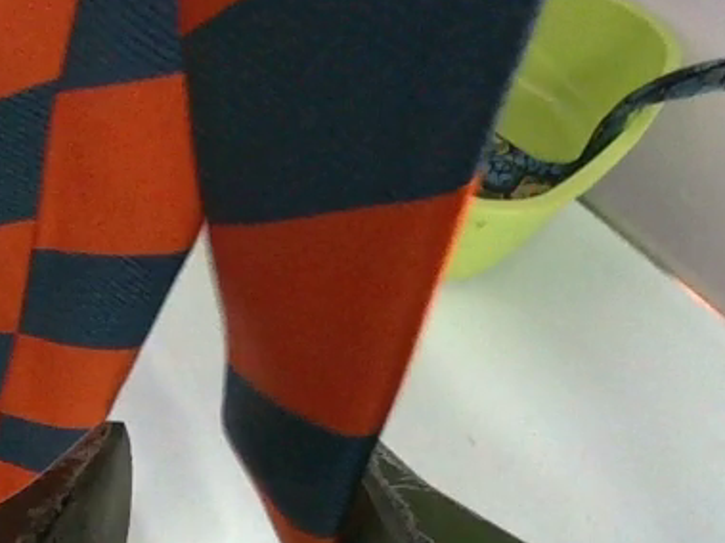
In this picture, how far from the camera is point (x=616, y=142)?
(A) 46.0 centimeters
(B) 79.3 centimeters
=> A
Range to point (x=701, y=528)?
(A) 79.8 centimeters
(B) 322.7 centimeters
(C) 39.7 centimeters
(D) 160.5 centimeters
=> C
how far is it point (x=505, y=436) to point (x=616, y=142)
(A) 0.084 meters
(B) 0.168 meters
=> B
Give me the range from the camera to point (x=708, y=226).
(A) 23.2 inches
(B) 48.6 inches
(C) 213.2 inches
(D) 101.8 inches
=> A
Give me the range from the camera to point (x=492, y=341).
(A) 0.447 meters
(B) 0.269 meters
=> A
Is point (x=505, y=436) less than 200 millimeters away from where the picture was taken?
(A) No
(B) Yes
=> A
